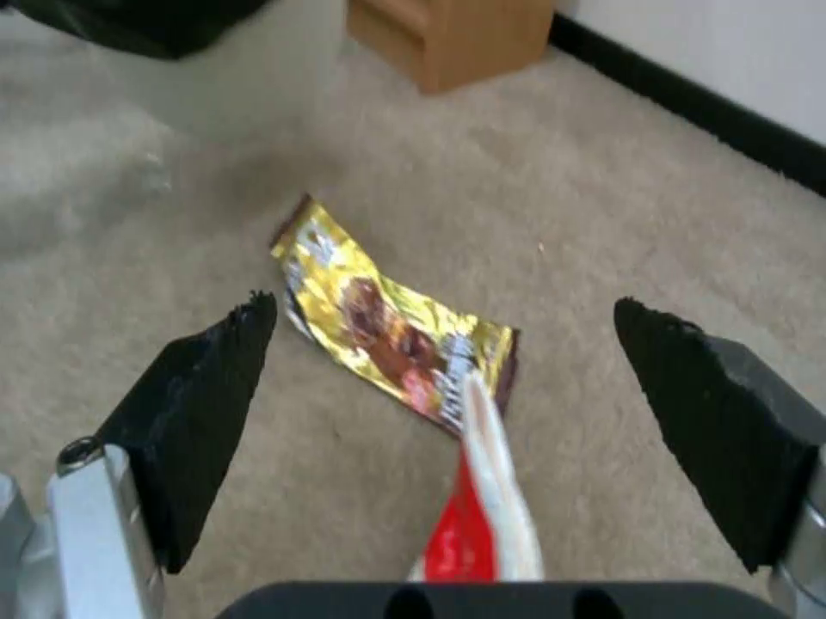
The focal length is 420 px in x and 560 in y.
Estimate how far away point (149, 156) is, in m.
0.430
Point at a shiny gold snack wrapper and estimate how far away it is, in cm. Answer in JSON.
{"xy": [409, 345], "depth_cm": 32.9}
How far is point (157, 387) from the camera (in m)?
0.080
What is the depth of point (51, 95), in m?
0.463
